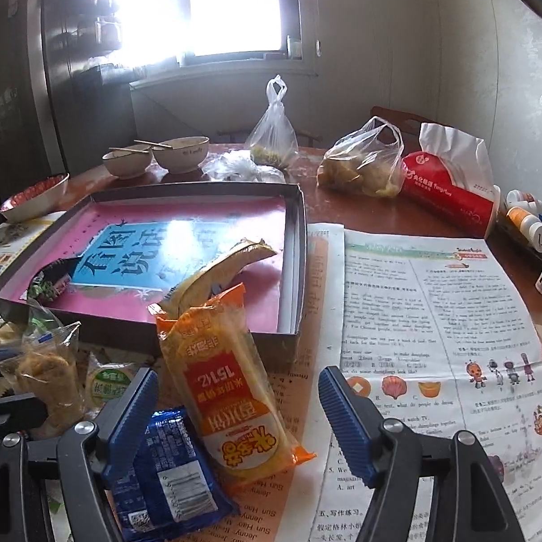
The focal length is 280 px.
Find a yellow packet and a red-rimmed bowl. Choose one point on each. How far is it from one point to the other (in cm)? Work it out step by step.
Yellow packet: at (210, 354), depth ≈ 12.5 cm
Red-rimmed bowl: at (36, 201), depth ≈ 37.7 cm
Offset across the image ≈ 41.5 cm
Depth offset = 37.7 - 12.5 = 25.2 cm
Straight-line distance = √(offset across the image² + depth offset²) = √(41.5² + 25.2²) = 48.6 cm
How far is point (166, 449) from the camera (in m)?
0.114
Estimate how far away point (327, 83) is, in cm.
91.7
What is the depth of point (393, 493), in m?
0.047
